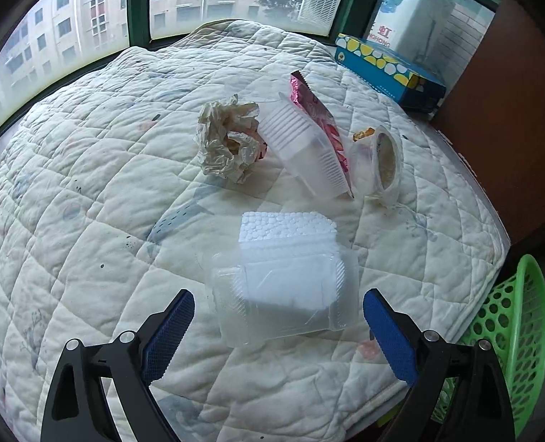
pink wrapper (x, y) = 321,119
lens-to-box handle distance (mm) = Not in this picture.
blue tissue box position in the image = 389,73
